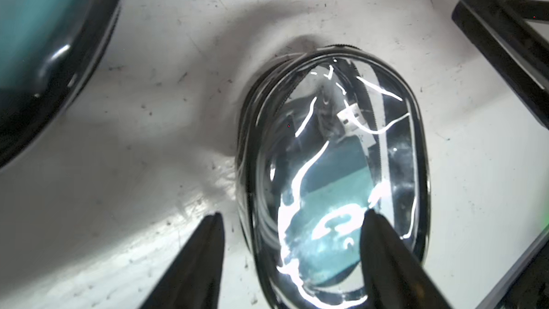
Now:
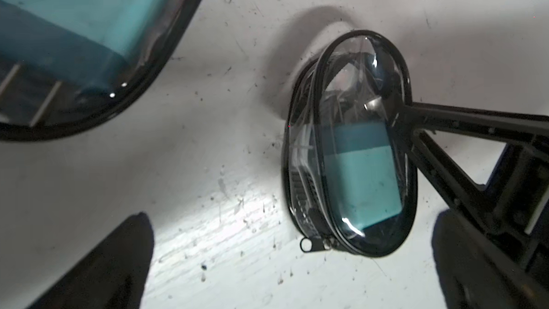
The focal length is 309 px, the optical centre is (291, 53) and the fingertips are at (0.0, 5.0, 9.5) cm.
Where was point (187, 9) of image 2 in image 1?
[97, 20]
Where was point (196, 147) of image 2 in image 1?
[146, 169]
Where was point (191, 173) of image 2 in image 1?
[141, 198]
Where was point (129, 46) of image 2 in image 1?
[15, 76]
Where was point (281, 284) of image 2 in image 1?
[255, 304]
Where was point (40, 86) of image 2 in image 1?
out of view
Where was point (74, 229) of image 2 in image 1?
out of view
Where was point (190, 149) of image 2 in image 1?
[138, 173]
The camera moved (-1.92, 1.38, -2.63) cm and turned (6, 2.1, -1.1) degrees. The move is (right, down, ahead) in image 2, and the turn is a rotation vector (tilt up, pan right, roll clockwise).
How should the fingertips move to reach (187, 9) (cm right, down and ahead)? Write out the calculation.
Match in image 1: (97, 20)
Lens distortion: small
Corrected for the turn = (97, 20) rotated by (-6, -2.1, 1.1) degrees = (83, 48)
Parallax in x = 83 − 187 = -104 px
Pixels from centre = 83 − 291 = -208 px
Depth = (focal length × move right − pixels from centre × move ahead) / parallax = (309 × (-1.92) − (-208) × (-2.63)) / (-104) = (-593.28 − 547.04) / (-104) = -1140.32 / (-104) = 11.0 cm
Right of the camera = (x − centre x) × depth / focal length = (187 − 291) × 11.0 / 309 = -3.7 cm
Down from the camera = (y − centre y) × depth / focal length = (9 − 53) × 11.0 / 309 = -1.6 cm
Offset = (right, down, depth) − fingertips = (-3.7, -1.6, 11.0) − (0.0, 5.0, 9.5) = (-3.7, -6.6, 1.5) cm
Would closing now pinch that exact spot? no
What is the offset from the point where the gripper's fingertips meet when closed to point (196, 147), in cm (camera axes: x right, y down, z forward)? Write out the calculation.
Match in image 1: (146, 169)
Lens distortion: small
Corrected for the turn = (146, 169) rotated by (-6, -2.1, 1.1) degrees = (122, 207)
Parallax in x = 122 − 196 = -74 px
Pixels from centre = 122 − 291 = -169 px
Depth = (focal length × move right − pixels from centre × move ahead) / parallax = (309 × (-1.92) − (-169) × (-2.63)) / (-74) = (-593.28 − 444.47) / (-74) = -1037.75 / (-74) = 14.0 cm
Right of the camera ≈ -4.3 cm
Down from the camera ≈ 4.0 cm
Offset = (right, down, depth) − fingertips = (-4.3, 4.0, 14.0) − (0.0, 5.0, 9.5) = (-4.3, -1.0, 4.5) cm
Would closing now pinch that exact spot? no
